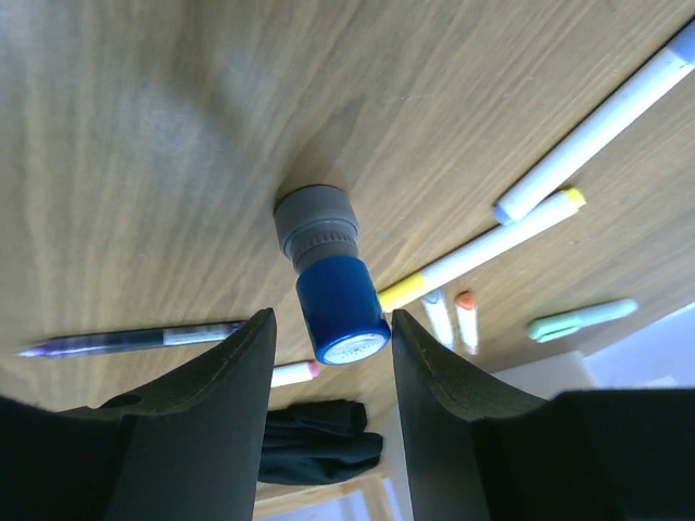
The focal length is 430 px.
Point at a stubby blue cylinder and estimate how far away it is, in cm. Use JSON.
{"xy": [343, 315], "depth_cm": 13.6}
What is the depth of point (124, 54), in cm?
10.8
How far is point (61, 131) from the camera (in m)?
0.120
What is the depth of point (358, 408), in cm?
44.8
